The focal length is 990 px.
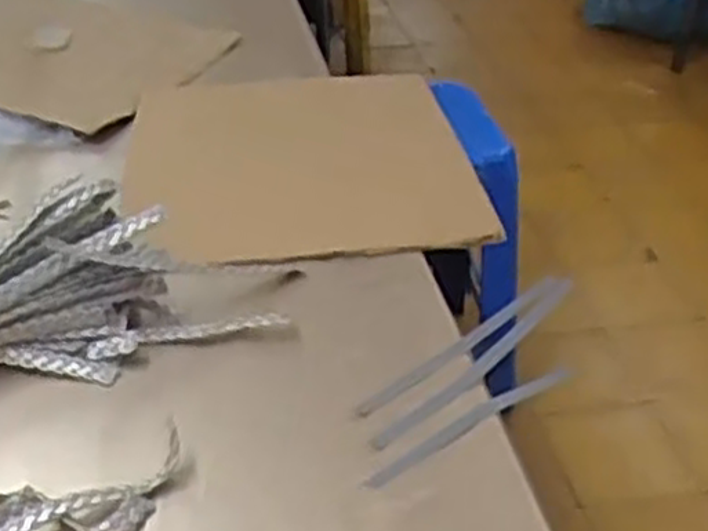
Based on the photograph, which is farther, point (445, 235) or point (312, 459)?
point (445, 235)

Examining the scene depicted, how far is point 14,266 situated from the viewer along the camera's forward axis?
0.57 meters

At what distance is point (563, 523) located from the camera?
136.2 centimetres

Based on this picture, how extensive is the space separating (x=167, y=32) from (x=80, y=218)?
0.44m

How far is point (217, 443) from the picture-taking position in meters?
0.53

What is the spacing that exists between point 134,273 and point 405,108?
422 mm

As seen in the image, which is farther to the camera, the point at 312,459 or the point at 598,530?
the point at 598,530

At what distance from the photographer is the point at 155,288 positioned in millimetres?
617

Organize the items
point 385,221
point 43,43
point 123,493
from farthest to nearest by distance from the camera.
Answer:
point 385,221, point 43,43, point 123,493

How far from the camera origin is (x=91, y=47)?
38.66 inches

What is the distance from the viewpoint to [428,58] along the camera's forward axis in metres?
2.76

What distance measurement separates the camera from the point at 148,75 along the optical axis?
0.95 metres

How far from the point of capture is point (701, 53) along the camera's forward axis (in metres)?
2.66

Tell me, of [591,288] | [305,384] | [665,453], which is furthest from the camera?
[591,288]

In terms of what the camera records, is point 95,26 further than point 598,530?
No

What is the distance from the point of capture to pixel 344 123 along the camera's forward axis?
37.67 inches

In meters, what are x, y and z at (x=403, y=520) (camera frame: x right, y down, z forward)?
(0.025, 0.128, 0.498)

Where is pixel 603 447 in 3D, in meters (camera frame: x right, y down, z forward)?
(0.376, 0.275, 1.523)

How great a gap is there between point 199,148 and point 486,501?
1.904ft

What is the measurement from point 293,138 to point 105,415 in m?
0.48

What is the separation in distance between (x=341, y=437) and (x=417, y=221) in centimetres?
55.7

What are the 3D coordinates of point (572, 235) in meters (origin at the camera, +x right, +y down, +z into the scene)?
(0.385, -0.054, 1.784)

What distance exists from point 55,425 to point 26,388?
0.04 metres
